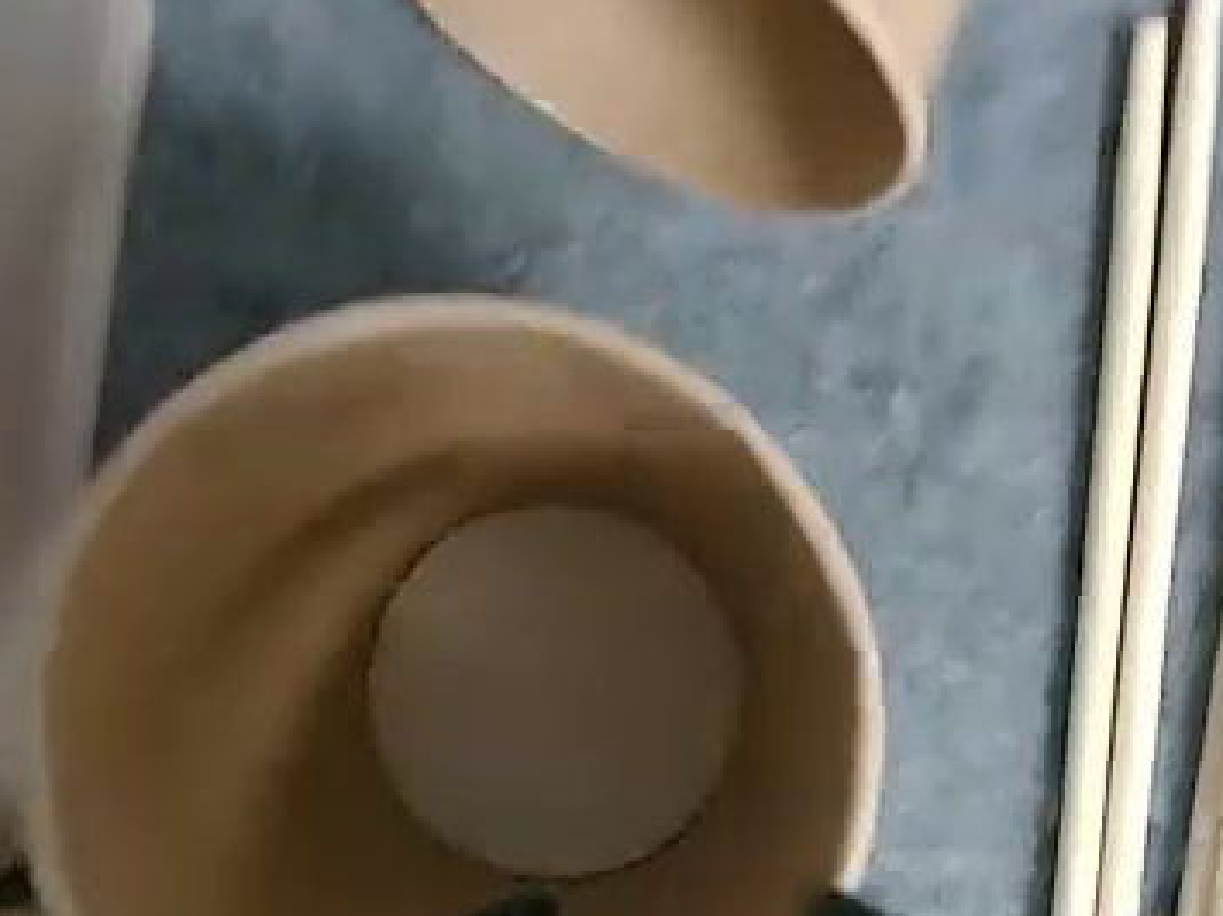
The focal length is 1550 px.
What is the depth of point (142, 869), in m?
0.147
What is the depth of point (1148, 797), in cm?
21.6
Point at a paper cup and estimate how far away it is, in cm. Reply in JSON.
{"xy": [453, 600], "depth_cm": 21.8}
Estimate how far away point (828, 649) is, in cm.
14.8
